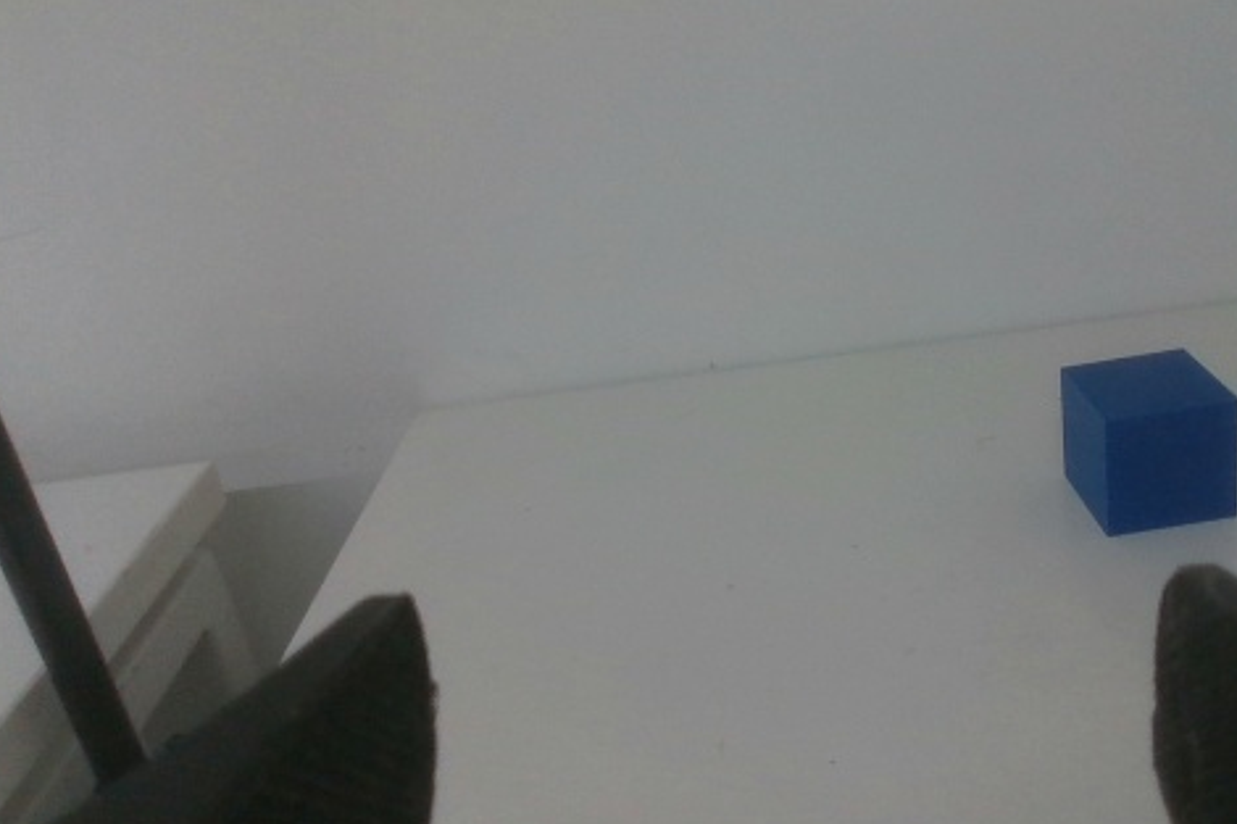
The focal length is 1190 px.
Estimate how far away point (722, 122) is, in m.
0.579
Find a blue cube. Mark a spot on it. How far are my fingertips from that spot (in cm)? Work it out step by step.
Where the fingertips would meet: at (804, 673), depth ≈ 11.9 cm
Blue cube: at (1148, 406), depth ≈ 42.6 cm
Ahead = object depth - fingertip depth = 42.6 - 11.9 = 30.7 cm
Right of the fingertips ≈ 13.3 cm
Down from the fingertips ≈ -1.5 cm
Straight-line distance = sqrt(ahead^2 + right^2 + down^2) = sqrt(30.7^2 + 13.3^2 + (-1.5)^2) = 33.5 cm
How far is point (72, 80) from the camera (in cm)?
55.9
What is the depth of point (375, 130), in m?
0.574
